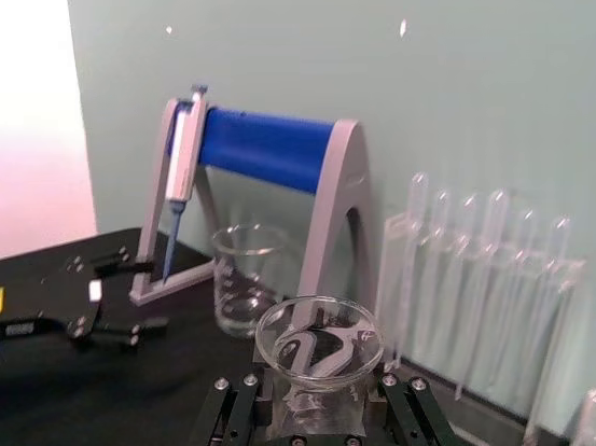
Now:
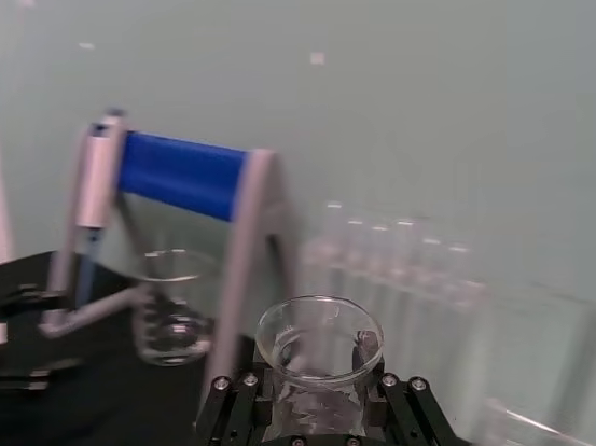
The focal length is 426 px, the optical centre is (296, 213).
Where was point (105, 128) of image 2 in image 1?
[189, 104]
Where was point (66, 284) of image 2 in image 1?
[154, 253]
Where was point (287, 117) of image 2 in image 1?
[368, 90]
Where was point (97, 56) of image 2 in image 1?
[179, 38]
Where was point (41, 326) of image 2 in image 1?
[132, 293]
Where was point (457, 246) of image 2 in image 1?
[554, 222]
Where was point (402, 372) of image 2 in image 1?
[485, 355]
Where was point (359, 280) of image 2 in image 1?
[441, 258]
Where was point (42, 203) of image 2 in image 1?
[127, 181]
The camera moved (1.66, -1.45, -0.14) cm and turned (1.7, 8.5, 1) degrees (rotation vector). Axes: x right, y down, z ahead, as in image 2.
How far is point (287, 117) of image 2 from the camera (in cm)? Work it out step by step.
In image 1: (368, 90)
Lens distortion: small
Corrected for the turn = (368, 90) rotated by (-1.7, -8.5, -1) degrees = (302, 104)
Disparity in x = 302 - 287 = 15 px
Pixels from centre = 302 - 296 = 6 px
Depth = (focal length · move right - pixels from centre · move ahead) / disparity = (426 · 1.66 - 6 · (-0.14)) / 15 = (707.16 - (-0.84)) / 15 = 708 / 15 = 47.2 cm
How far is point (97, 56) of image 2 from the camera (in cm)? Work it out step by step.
In image 1: (179, 38)
Lens distortion: small
Corrected for the turn = (179, 38) rotated by (-1.7, -8.5, -1) degrees = (106, 46)
Disparity in y = 46 - 56 = -10 px
Pixels from centre = 46 - 213 = -167 px
Depth = (focal length · move down - pixels from centre · move ahead) / disparity = (426 · (-1.45) - (-167) · (-0.14)) / (-10) = (-617.7 - 23.38) / (-10) = -641.08 / (-10) = 64.1 cm
